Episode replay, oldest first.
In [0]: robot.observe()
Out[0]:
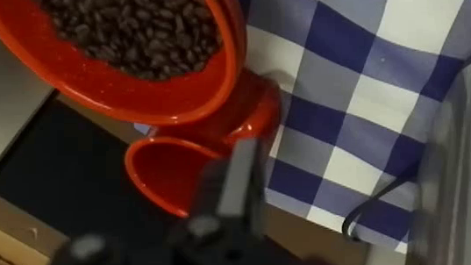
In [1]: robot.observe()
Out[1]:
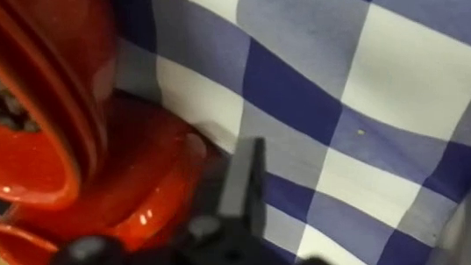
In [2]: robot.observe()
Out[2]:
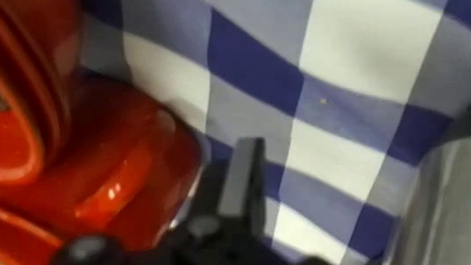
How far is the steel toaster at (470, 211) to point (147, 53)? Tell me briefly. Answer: They're about 6.2 inches apart.
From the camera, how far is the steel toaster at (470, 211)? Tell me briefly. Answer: The steel toaster at (470, 211) sits about 6.9 inches away.
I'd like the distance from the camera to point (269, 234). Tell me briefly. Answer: Maybe 14.8 inches.
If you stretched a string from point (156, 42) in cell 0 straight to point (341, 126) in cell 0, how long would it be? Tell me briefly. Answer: Estimated: 5.7 inches.
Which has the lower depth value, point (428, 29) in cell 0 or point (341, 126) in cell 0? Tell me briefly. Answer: Point (428, 29) in cell 0 sits closer.
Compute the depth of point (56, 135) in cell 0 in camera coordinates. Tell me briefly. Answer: The camera is 32.4 inches from point (56, 135) in cell 0.
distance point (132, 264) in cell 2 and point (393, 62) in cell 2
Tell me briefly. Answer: Somewhere around 5.1 inches.
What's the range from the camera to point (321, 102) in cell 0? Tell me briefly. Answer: About 17.5 inches.
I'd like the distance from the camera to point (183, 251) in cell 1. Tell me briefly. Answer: Somewhere near 4.5 inches.
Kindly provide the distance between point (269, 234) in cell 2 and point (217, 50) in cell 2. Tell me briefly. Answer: Approximately 6.1 inches.
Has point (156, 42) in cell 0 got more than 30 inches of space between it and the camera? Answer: No.
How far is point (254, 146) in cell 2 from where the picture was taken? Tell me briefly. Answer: Point (254, 146) in cell 2 sits about 6.0 inches away.
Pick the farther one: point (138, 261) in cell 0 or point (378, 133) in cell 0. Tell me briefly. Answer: Probably point (378, 133) in cell 0.
